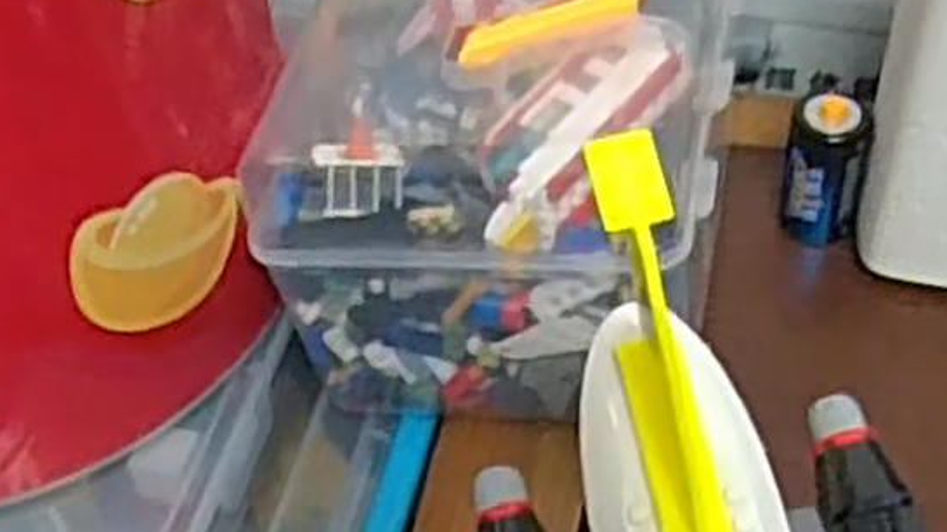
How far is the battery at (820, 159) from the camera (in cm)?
57.8
